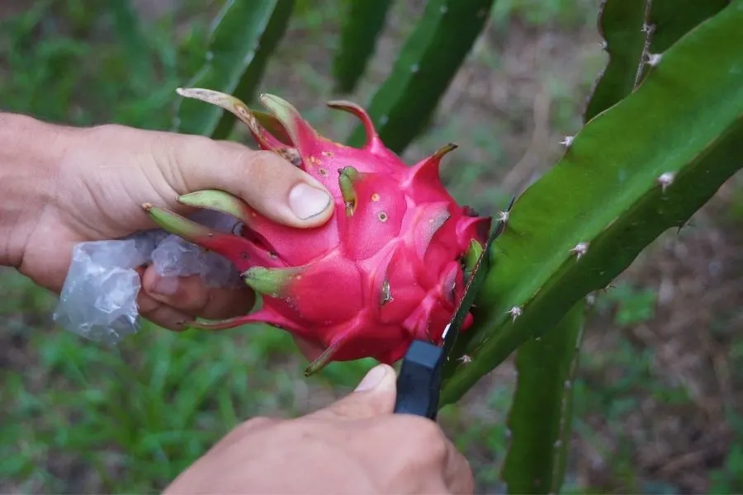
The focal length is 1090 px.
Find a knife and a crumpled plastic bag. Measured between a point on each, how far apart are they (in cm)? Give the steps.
Knife: pixel (433, 355), depth ≈ 38.1 cm
Crumpled plastic bag: pixel (120, 280), depth ≈ 45.9 cm
Offset across the image ≈ 13.0 cm
Depth offset = 45.9 − 38.1 = 7.8 cm
Distance = √(offset across the image² + depth offset²) = √(13.0² + 7.8²) = 15.2 cm
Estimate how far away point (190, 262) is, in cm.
45.5
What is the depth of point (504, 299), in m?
0.402
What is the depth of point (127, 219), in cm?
47.3
